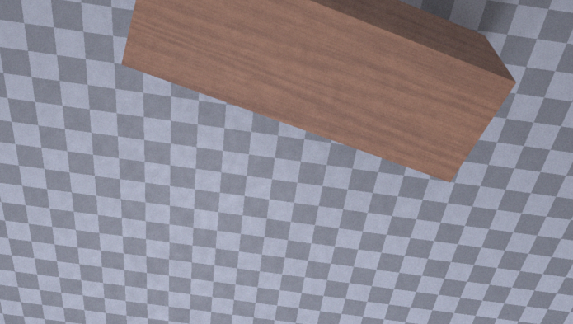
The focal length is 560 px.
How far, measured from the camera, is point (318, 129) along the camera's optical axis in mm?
206

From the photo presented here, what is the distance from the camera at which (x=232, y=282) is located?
1.036ft

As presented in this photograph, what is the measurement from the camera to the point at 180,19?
18.6 centimetres

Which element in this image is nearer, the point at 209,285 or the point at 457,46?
the point at 457,46

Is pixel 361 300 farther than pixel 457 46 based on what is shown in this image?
Yes

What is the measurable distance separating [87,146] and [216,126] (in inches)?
2.56

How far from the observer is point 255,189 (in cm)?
27.9

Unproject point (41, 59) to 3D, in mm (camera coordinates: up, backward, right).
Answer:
(45, -248, -108)

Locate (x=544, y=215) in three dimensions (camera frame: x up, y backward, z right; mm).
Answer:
(-27, -277, 129)

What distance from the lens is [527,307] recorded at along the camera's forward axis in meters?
0.313

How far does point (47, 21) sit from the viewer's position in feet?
0.780

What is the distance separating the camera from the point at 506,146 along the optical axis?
25.7 centimetres

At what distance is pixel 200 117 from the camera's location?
0.849 ft

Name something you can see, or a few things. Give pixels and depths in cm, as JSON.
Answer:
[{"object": "block", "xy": [320, 57], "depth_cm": 19.0}]

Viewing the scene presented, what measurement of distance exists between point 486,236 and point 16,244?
254 millimetres

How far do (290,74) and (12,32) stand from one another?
0.131m

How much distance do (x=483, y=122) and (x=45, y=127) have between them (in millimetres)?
198
